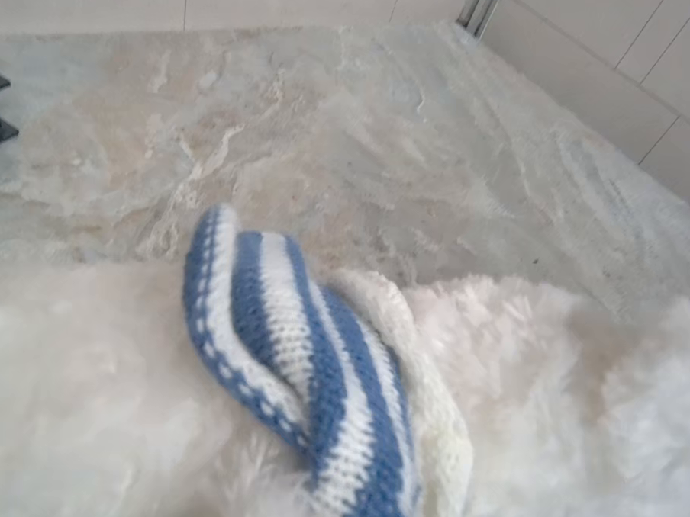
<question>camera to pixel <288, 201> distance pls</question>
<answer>0.407 m.</answer>
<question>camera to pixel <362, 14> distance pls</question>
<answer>0.708 m.</answer>
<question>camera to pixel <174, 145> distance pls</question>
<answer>0.409 m.</answer>
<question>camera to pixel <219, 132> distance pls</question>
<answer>0.440 m.</answer>
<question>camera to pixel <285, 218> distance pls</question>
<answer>0.394 m.</answer>
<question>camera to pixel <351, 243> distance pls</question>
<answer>0.397 m.</answer>
